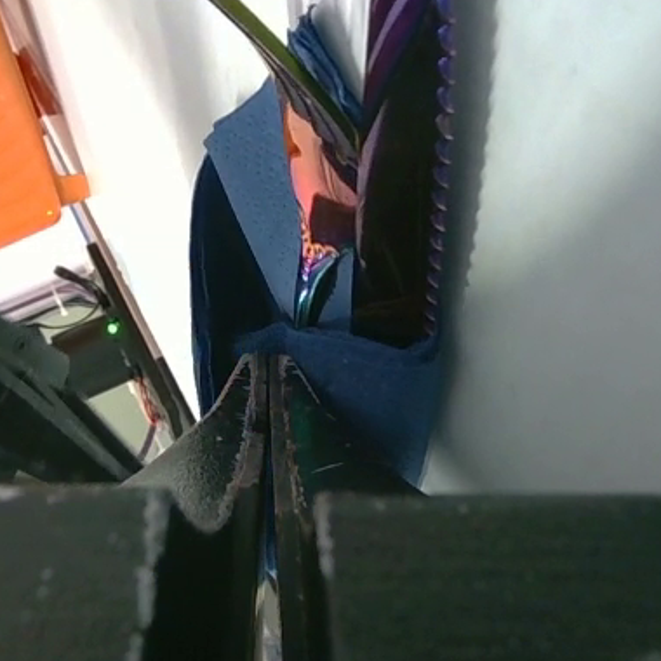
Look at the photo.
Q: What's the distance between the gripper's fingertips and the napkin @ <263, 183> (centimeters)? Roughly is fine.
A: 4 cm
